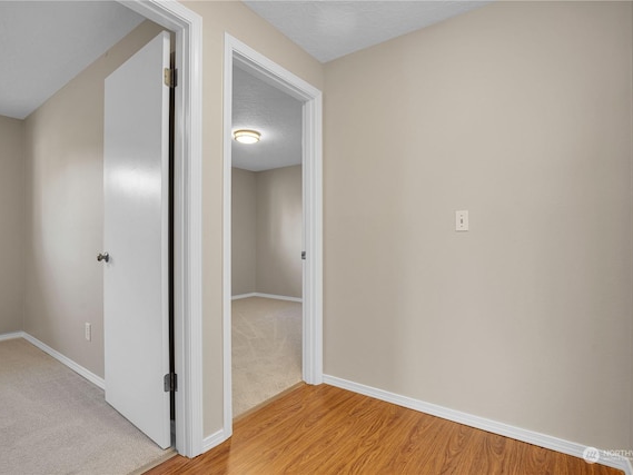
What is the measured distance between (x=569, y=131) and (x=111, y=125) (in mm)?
2532

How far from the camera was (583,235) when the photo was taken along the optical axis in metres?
1.68

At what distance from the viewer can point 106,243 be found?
2.07 metres

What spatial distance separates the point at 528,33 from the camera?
5.95 feet

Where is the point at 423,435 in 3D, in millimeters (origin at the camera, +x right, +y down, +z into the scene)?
(578, 1074, 1853)

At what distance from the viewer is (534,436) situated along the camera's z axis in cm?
178

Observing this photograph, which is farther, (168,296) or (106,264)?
(106,264)

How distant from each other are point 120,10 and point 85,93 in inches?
36.7

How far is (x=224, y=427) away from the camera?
1786 millimetres

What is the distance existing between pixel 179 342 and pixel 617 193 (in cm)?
219

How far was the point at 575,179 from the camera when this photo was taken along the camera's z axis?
1694 millimetres

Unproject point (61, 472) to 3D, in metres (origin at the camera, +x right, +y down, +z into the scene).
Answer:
(-1.15, 1.06, 1.51)

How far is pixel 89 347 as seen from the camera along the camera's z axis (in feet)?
8.21

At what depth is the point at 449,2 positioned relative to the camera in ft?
6.30

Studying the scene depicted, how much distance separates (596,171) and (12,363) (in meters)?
4.34

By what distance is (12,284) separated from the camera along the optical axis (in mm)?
3602

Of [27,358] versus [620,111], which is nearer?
[620,111]

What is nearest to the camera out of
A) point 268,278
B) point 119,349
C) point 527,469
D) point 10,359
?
point 527,469

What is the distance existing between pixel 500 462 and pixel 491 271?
3.04ft

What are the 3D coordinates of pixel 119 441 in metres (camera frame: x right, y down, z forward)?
(-1.02, 1.05, 1.73)

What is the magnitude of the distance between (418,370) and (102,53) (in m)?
3.11

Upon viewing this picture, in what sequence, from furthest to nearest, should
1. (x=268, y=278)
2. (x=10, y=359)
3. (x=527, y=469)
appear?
(x=268, y=278)
(x=10, y=359)
(x=527, y=469)

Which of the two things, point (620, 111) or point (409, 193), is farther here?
point (409, 193)
